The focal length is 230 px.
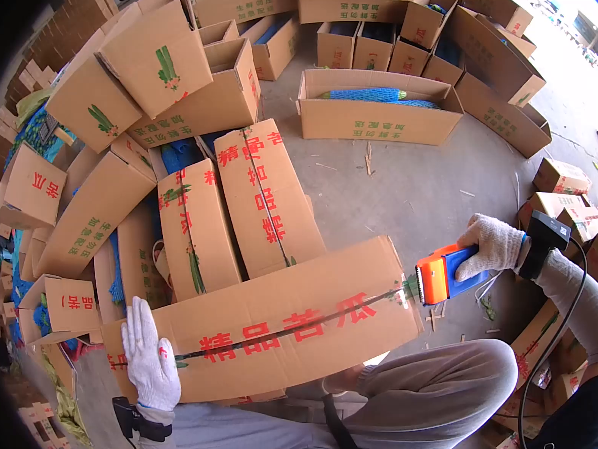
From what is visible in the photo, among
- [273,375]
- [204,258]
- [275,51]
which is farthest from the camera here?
[275,51]

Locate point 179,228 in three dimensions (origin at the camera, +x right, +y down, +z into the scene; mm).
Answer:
(-255, 7, 447)

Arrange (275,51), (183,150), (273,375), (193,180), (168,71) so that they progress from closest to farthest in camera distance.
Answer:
1. (273,375)
2. (168,71)
3. (193,180)
4. (183,150)
5. (275,51)

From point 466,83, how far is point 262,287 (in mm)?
1070

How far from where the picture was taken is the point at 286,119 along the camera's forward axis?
825 millimetres

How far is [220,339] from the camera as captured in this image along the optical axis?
259 millimetres

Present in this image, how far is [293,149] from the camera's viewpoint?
775mm

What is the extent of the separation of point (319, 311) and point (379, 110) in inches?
25.18

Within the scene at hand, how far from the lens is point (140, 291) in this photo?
53.3cm

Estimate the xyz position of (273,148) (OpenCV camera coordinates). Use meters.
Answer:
(-0.059, -0.164, 0.487)

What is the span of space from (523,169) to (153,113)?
1329 mm

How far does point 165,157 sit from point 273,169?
0.469 metres

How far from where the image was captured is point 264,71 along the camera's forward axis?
0.817 meters

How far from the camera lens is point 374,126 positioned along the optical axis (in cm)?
68.5

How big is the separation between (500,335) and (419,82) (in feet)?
3.076

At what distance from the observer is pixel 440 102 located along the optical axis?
65.4 cm

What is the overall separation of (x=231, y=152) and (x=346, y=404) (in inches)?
29.45

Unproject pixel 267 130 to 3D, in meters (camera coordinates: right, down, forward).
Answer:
(-0.076, -0.215, 0.502)

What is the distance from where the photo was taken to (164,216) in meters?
0.458

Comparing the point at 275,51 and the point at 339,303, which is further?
the point at 275,51

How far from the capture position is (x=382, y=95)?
65.7 centimetres

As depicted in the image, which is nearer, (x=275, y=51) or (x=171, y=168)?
(x=171, y=168)

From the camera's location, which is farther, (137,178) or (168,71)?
(137,178)
